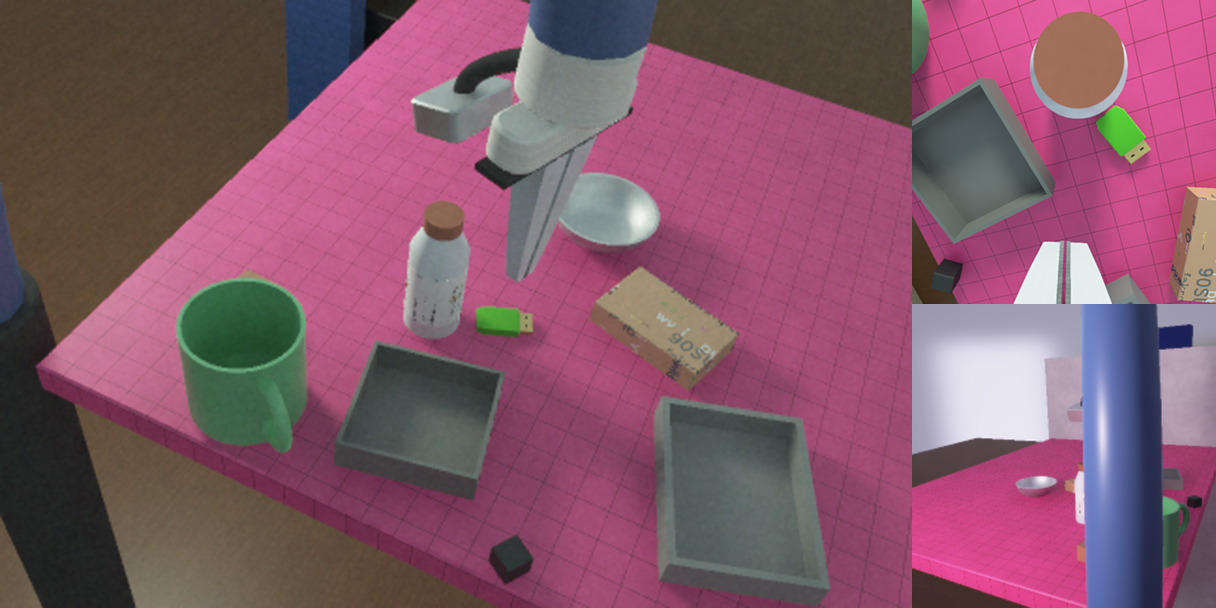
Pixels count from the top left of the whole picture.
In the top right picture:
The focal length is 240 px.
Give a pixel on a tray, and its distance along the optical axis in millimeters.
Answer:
(970, 161), 207 millimeters

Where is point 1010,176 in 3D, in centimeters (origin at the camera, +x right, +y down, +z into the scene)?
(-4.7, 2.2, 20.8)

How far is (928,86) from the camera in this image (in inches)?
7.65

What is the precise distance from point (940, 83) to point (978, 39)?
4.8cm

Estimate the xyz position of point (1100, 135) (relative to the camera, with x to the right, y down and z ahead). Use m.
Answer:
(0.030, -0.014, 0.197)

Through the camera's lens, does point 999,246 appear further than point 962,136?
Yes

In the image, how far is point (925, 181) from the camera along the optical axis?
0.20 metres

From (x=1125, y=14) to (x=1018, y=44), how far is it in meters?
0.08

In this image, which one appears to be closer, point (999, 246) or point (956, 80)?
point (956, 80)

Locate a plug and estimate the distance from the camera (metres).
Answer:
[1123,134], 0.188 metres

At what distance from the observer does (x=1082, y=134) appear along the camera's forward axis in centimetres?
19.8

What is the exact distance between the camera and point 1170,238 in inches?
8.63

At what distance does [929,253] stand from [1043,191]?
140.8 centimetres

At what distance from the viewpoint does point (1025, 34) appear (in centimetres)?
18.0

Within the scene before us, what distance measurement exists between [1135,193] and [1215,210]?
62mm

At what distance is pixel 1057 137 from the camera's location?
0.20m

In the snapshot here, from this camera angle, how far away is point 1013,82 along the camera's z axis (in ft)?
0.62

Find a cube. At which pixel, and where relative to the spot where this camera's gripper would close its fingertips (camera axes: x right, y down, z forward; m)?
(947, 275), offset (-0.110, 0.074, 0.121)

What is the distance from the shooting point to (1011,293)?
0.25m

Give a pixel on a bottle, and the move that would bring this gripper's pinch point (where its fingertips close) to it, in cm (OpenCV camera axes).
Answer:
[1078, 65], offset (0.4, -7.1, -2.3)
